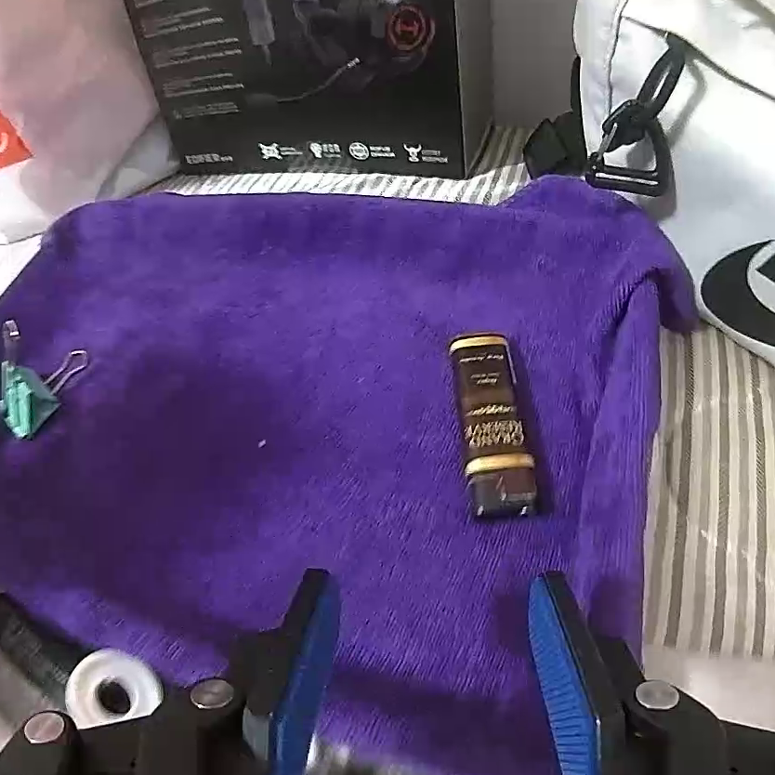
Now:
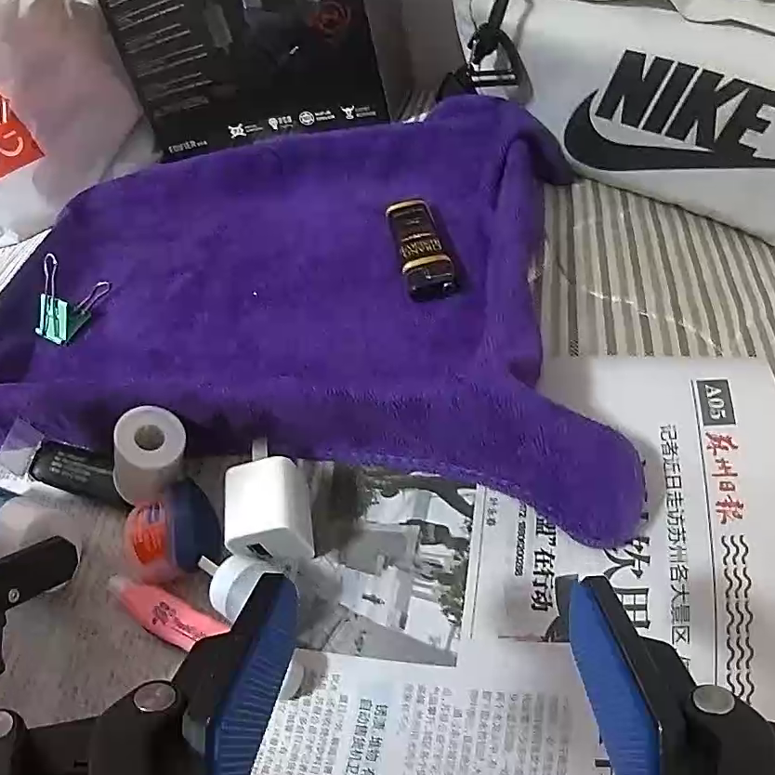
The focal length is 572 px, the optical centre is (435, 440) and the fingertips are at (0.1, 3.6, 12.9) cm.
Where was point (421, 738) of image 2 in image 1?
out of view
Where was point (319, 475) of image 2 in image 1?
[329, 762]
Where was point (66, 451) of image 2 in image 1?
[20, 619]
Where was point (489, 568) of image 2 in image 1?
out of view
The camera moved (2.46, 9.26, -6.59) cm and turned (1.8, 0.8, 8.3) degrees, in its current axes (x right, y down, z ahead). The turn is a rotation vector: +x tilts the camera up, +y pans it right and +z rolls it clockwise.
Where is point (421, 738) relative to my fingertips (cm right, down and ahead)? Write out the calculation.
Match in image 1: out of view, so can't triangulate
Depth ~ 15.3 cm
Right of the camera ~ -0.4 cm
Down from the camera ~ 8.8 cm
From the fingertips = (right, down, depth) - fingertips = (-0.4, 8.8, 15.3) - (0.1, 3.6, 12.9) = (-0.5, 5.2, 2.4) cm
Is that point where the fingertips would close? no
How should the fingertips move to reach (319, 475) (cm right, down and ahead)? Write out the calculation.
Match in image 1: (329, 762)
Lens distortion: too large to triangulate
Depth ~ 21.4 cm
Right of the camera = (x - centre x) * depth / focal length = (319 - 435) * 21.4 / 572 = -4.3 cm
Down from the camera = (y - centre y) * depth / focal length = (475 - 440) * 21.4 / 572 = 1.3 cm
From the fingertips = (right, down, depth) - fingertips = (-4.3, 1.3, 21.4) - (0.1, 3.6, 12.9) = (-4.4, -2.3, 8.5) cm
Is that point where the fingertips would close? no
